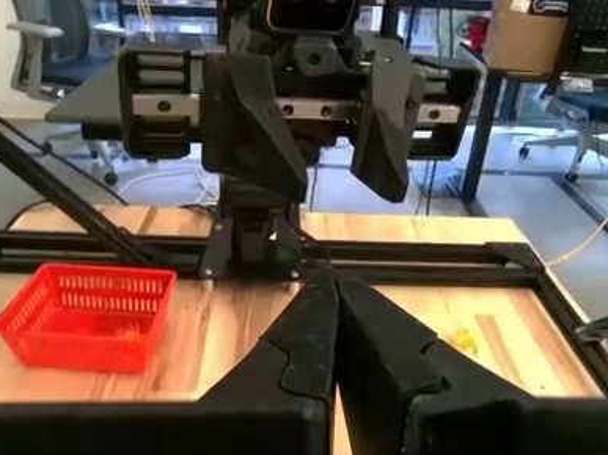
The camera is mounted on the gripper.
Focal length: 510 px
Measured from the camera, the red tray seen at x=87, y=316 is 0.573 m away.
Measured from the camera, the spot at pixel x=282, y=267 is 0.640 m away.
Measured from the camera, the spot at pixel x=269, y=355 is 0.069 m away.
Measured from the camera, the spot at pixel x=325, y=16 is 0.254 m away.
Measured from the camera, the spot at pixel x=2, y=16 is 2.924 m away.
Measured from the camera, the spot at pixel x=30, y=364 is 0.504 m away.
